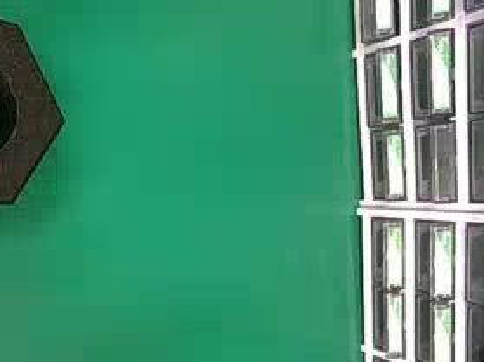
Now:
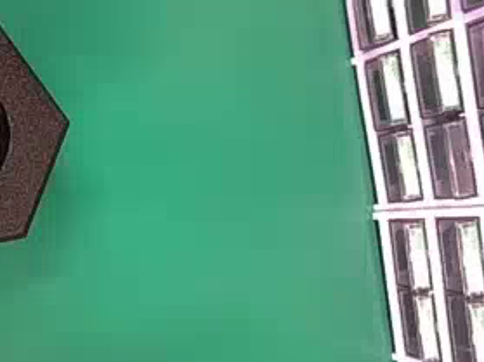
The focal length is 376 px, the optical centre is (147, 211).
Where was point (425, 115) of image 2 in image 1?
[417, 115]
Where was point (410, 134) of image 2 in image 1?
[400, 133]
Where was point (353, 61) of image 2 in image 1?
[354, 54]
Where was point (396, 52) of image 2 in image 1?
[396, 48]
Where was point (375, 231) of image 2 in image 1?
[358, 226]
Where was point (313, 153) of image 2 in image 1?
[296, 146]
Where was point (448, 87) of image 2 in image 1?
[442, 89]
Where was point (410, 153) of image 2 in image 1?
[398, 152]
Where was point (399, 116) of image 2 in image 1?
[392, 114]
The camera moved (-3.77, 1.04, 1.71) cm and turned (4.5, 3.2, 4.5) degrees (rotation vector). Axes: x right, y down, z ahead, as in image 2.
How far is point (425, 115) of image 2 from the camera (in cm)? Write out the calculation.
Same point in image 1: (417, 115)
Lens distortion: small
With the camera's turn undone = (417, 115) rotated by (-4.5, -3.2, -4.5) degrees = (375, 130)
Parallax in x = 375 - 425 = -50 px
Pixels from centre = 375 - 147 = 228 px
Depth = (focal length × move right - pixels from centre × move ahead) / parallax = (376 × (-3.77) - 228 × 1.71) / (-50) = (-1417.52 - 389.88) / (-50) = -1807.4 / (-50) = 36.1 cm
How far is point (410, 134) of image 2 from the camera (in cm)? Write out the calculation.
Same point in image 1: (400, 133)
Lens distortion: small
With the camera's turn undone = (400, 133) rotated by (-4.5, -3.2, -4.5) degrees = (362, 148)
Parallax in x = 362 - 410 = -48 px
Pixels from centre = 362 - 147 = 215 px
Depth = (focal length × move right - pixels from centre × move ahead) / parallax = (376 × (-3.77) - 215 × 1.71) / (-48) = (-1417.52 - 367.65) / (-48) = -1785.17 / (-48) = 37.2 cm
